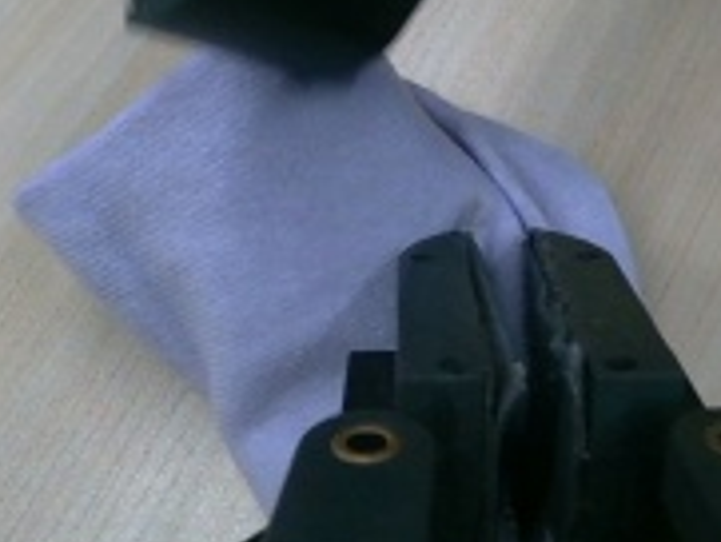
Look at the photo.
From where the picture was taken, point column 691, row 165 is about 0.141 m away.
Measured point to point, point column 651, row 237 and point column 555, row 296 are 0.062 m apart.
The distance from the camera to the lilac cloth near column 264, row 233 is 0.096 m.
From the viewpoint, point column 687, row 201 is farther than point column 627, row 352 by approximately 0.067 m.
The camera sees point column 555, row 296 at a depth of 0.082 m.
